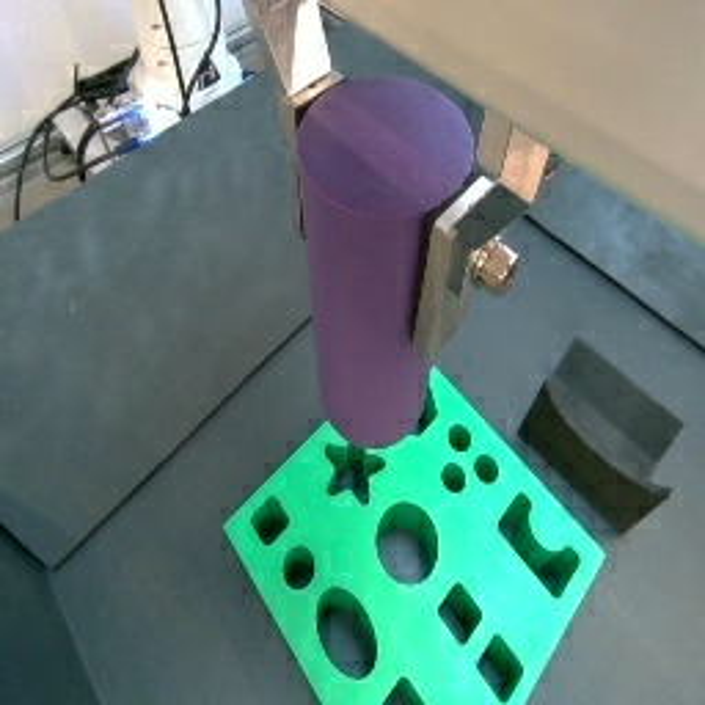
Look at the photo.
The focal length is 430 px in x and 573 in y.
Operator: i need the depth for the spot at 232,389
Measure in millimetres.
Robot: Depth: 480 mm.
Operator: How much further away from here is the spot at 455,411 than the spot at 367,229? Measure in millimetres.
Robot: Depth difference is 307 mm.
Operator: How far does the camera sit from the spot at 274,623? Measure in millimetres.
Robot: It's roughly 377 mm from the lens.
